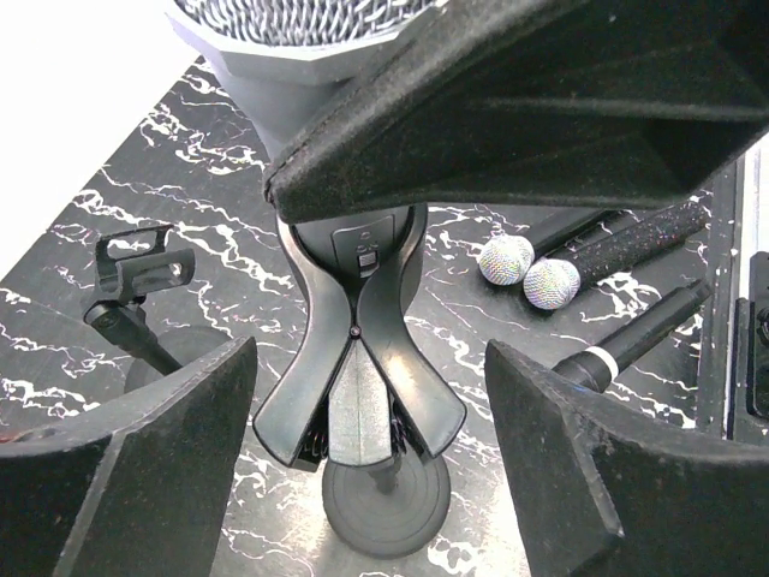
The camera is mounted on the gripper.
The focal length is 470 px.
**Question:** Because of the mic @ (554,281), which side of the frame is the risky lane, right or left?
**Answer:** right

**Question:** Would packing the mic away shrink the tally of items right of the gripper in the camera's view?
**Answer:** yes

